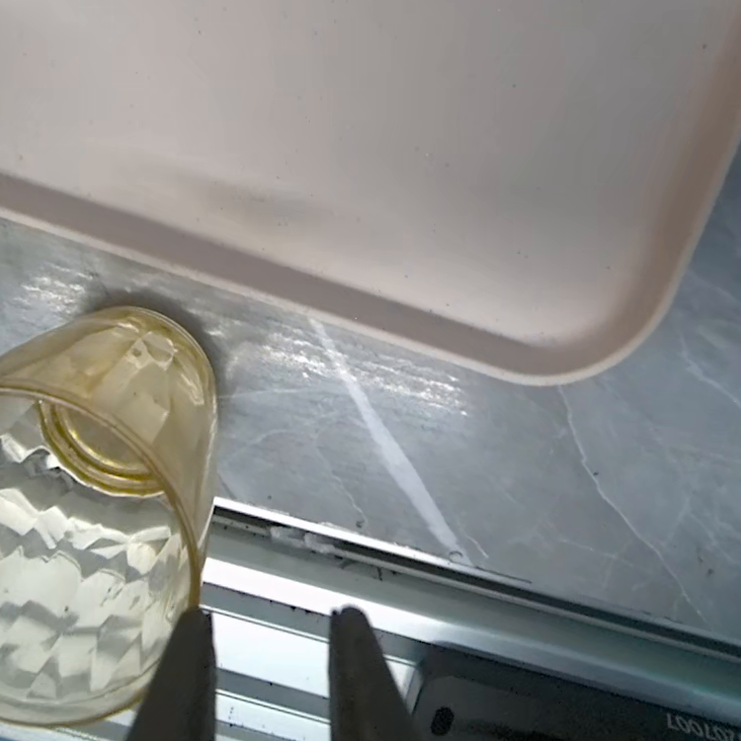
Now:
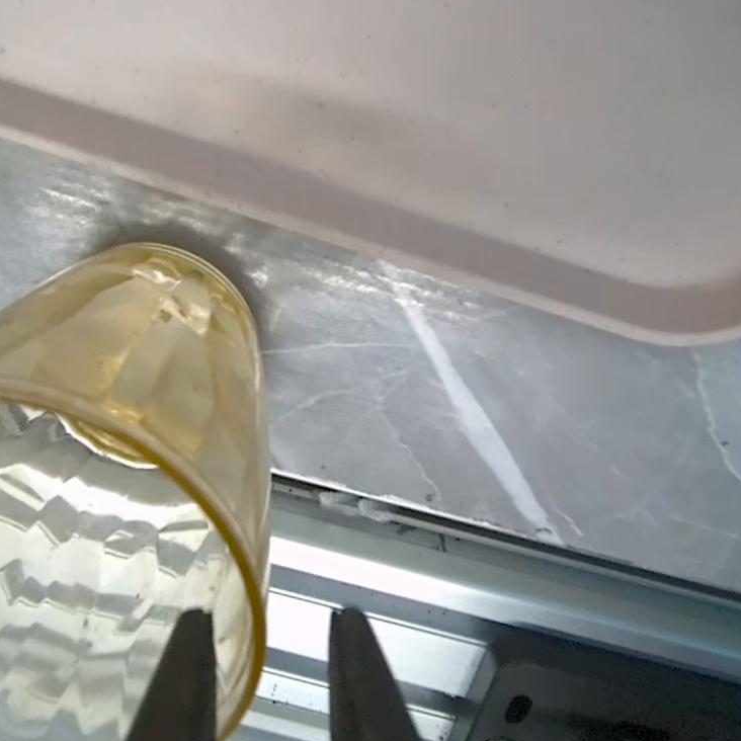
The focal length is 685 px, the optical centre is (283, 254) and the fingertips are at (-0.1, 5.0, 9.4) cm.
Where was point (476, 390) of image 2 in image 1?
[392, 428]
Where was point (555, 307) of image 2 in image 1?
[448, 356]
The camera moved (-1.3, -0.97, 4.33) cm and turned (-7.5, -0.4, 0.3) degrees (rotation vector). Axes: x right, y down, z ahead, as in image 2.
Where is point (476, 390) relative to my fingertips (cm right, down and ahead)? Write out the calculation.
In image 1: (392, 428)
Lens distortion: small
Corrected for the turn = (392, 428) rotated by (7.5, 0.4, -0.3) degrees = (395, 335)
Parallax in x = 395 − 476 = -81 px
Pixels from centre = 395 − 283 = 112 px
Depth = (focal length × move right − pixels from centre × move ahead) ÷ parallax = (685 × (-1.3) − 112 × 4.33) ÷ (-81) = (-890.5 − 484.96) ÷ (-81) = -1375.46 ÷ (-81) = 17.0 cm
Right of the camera ≈ 4.8 cm
Down from the camera ≈ 3.2 cm
Offset = (right, down, depth) − fingertips = (4.8, 3.2, 17.0) − (-0.1, 5.0, 9.4) = (4.9, -1.8, 7.6) cm
Would closing now pinch that exact spot? no
